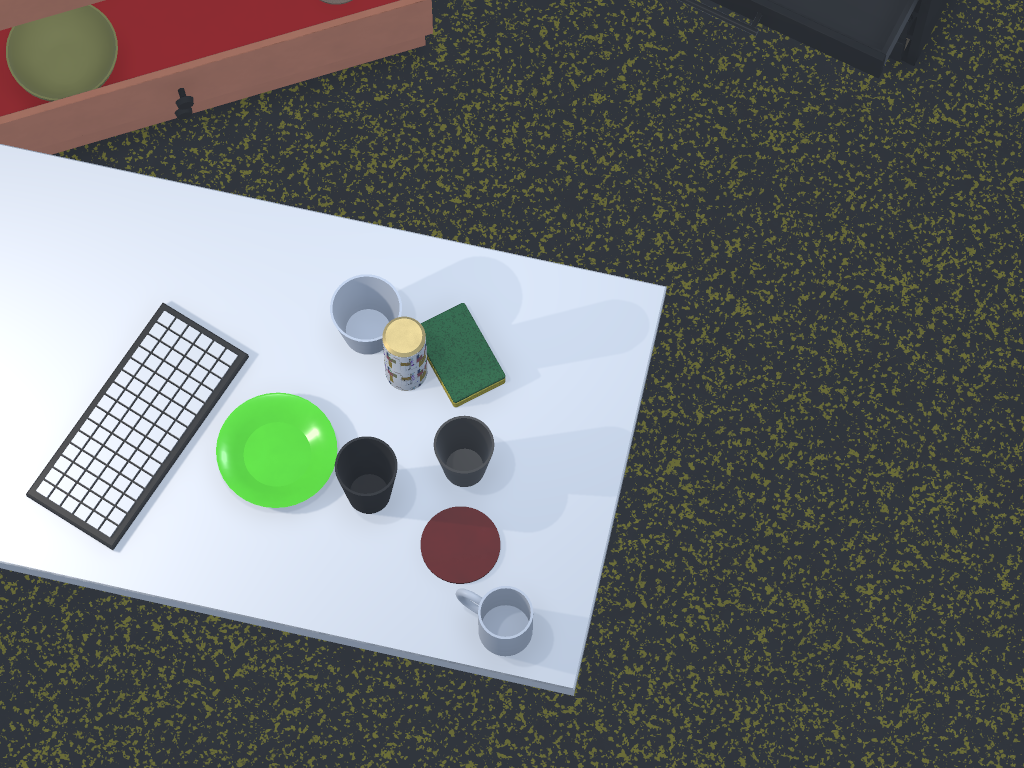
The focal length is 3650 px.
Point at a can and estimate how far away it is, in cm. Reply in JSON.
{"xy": [405, 353], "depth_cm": 446.1}
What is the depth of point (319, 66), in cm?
555.3
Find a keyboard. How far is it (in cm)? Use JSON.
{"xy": [137, 426], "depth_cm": 455.2}
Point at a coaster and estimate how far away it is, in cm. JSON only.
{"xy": [460, 545], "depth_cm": 451.6}
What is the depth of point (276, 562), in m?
4.513
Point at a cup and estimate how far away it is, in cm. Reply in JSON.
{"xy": [464, 449], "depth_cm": 455.7}
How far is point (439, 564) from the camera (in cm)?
450.8
